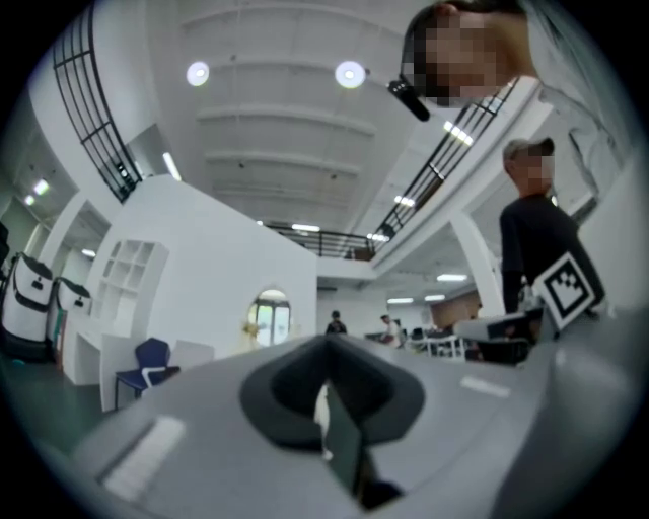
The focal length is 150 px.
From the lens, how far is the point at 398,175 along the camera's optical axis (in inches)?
182.46

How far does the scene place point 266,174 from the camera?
15.335 ft

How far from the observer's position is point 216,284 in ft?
4.74

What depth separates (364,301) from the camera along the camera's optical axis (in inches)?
181.50

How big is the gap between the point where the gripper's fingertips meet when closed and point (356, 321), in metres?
4.60

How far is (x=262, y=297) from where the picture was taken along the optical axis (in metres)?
1.51

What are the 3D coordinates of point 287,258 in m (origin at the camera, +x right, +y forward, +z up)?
(-0.430, 1.772, 0.013)

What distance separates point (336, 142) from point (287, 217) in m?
3.63

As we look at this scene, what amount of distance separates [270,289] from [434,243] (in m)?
3.06

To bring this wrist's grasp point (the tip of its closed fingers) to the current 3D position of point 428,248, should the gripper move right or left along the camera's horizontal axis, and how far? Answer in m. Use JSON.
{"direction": "right", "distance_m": 2.180}

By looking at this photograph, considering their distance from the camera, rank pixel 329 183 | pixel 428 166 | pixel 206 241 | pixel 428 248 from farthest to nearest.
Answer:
pixel 329 183, pixel 428 248, pixel 428 166, pixel 206 241

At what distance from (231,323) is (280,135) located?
4.91 meters

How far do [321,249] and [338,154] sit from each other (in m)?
3.23

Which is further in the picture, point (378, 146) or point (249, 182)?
point (249, 182)

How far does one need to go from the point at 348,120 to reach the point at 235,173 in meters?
4.03

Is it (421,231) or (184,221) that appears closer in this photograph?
(184,221)

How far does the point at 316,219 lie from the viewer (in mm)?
6701

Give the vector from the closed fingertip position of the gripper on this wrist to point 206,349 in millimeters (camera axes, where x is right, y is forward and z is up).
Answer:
(-1144, 1021, -812)

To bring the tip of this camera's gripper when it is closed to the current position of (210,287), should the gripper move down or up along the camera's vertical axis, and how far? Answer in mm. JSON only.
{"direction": "down", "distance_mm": 243}

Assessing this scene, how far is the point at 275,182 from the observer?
16.415 feet

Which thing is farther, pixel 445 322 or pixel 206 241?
pixel 445 322

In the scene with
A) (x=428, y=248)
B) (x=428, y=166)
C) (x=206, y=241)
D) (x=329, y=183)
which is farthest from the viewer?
(x=329, y=183)

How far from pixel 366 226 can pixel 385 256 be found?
3106mm

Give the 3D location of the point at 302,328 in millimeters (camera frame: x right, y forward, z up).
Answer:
(-215, 1463, -702)

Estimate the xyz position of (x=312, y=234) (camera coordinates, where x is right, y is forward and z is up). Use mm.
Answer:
(-304, 4157, 703)

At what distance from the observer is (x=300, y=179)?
4983 millimetres

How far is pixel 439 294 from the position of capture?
568.3 cm
